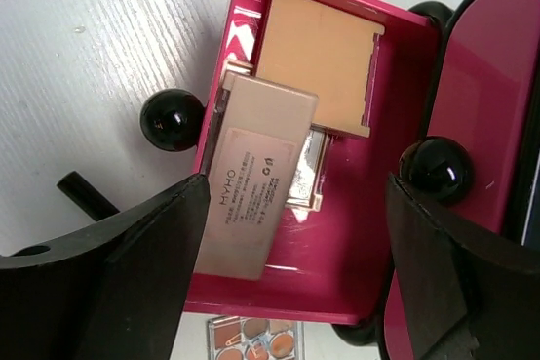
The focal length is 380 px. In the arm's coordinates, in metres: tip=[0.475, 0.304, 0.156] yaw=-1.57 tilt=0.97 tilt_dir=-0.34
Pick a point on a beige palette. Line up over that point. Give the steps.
Beige palette: pixel (258, 188)
Where the gripper would land: (259, 173)
Gap right in the image ≈ 0.001 m
Gap up in the image ≈ -0.007 m
Image right, in the arm's axes = (cos(yaw), sin(yaw)) = (cos(-1.57), sin(-1.57)) = (0.001, -1.000)
Image up, in the arm's axes = (-sin(yaw), cos(yaw)) = (1.000, 0.001)
Move = gap right × image right + gap up × image up = 0.001 × (0.001, -1.000) + (-0.007) × (1.000, 0.001) = (-0.007, -0.001) m
New position = tip + move = (0.475, 0.304) + (-0.007, -0.001) = (0.468, 0.303) m
Length of the move = √((-0.007)² + (-0.001)²) = 0.007 m
Lined up to begin with (within 0.02 m)? 0.007 < 0.02, so yes
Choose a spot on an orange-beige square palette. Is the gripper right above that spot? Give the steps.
Orange-beige square palette: pixel (317, 57)
Where the gripper would land: (259, 173)
Gap right in the image ≈ 0.031 m
Gap up in the image ≈ 0.061 m
Image right, in the arm's axes = (cos(yaw), sin(yaw)) = (cos(-1.57), sin(-1.57)) = (0.001, -1.000)
Image up, in the arm's axes = (-sin(yaw), cos(yaw)) = (1.000, 0.001)
Move = gap right × image right + gap up × image up = 0.031 × (0.001, -1.000) + 0.061 × (1.000, 0.001) = (0.061, -0.031) m
New position = tip + move = (0.475, 0.304) + (0.061, -0.031) = (0.536, 0.273) m
Length of the move = √(0.061² + (-0.031)²) = 0.068 m
Lined up (within 0.02 m)? 0.068 ≥ 0.02, so no
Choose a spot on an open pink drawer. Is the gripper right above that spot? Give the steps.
Open pink drawer: pixel (322, 276)
Where the gripper would land: (259, 173)
Gap right in the image ≈ 0.044 m
Gap up in the image ≈ -0.062 m
Image right, in the arm's axes = (cos(yaw), sin(yaw)) = (cos(-1.57), sin(-1.57)) = (0.001, -1.000)
Image up, in the arm's axes = (-sin(yaw), cos(yaw)) = (1.000, 0.001)
Move = gap right × image right + gap up × image up = 0.044 × (0.001, -1.000) + (-0.062) × (1.000, 0.001) = (-0.062, -0.044) m
New position = tip + move = (0.475, 0.304) + (-0.062, -0.044) = (0.413, 0.260) m
Length of the move = √((-0.062)² + (-0.044)²) = 0.076 m
Lined up (within 0.02 m)? 0.076 ≥ 0.02, so no
